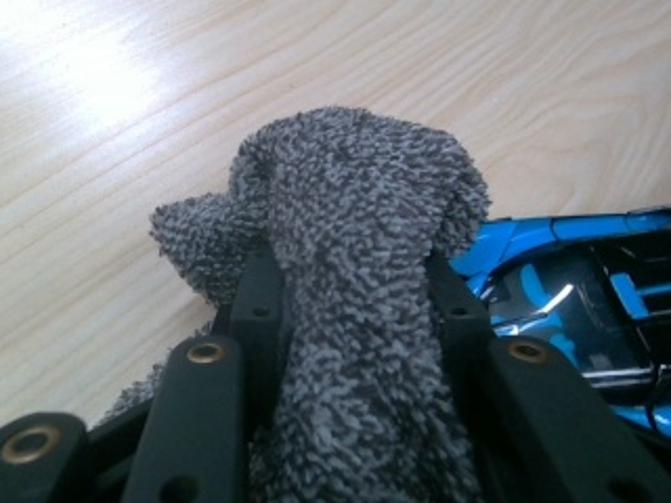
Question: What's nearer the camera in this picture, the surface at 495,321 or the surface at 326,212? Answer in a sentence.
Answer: The surface at 326,212 is nearer.

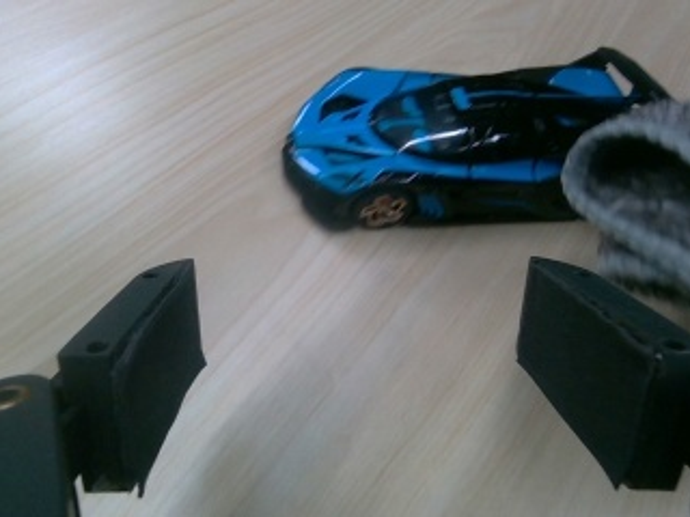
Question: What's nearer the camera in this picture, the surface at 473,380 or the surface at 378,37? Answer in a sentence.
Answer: The surface at 473,380 is nearer.

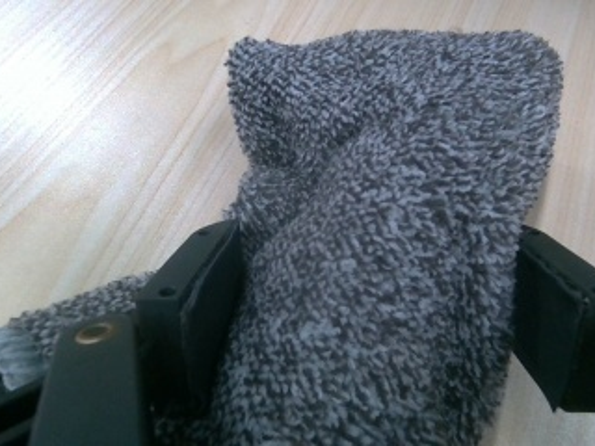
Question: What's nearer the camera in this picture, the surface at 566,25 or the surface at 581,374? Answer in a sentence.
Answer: The surface at 581,374 is nearer.

